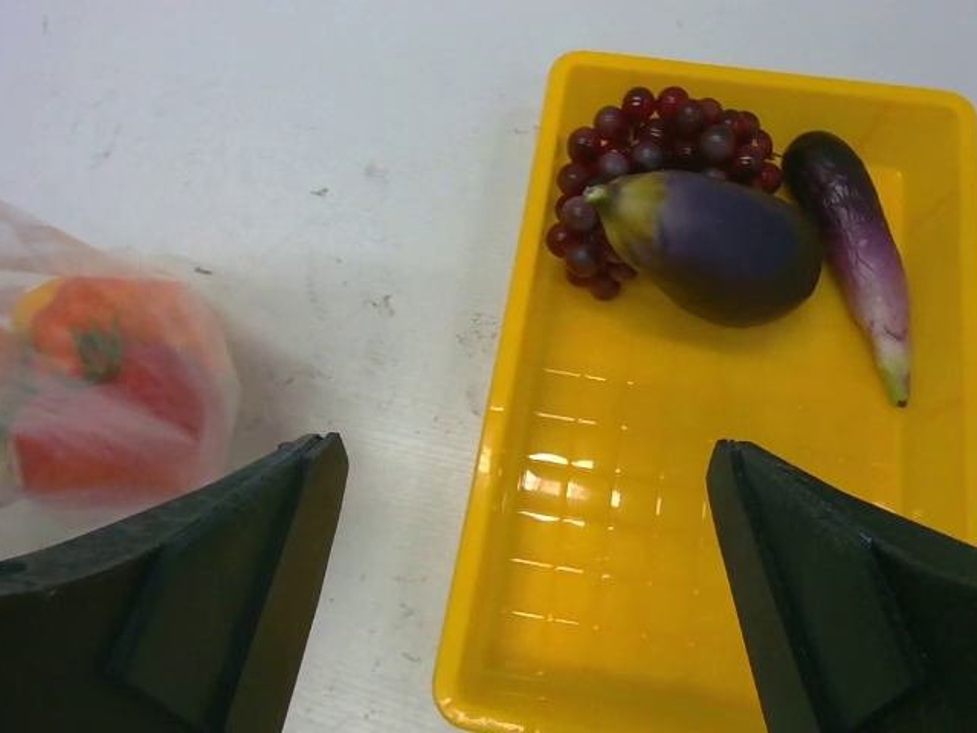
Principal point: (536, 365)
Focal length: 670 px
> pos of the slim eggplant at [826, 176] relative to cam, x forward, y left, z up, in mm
(389, -171, 112)
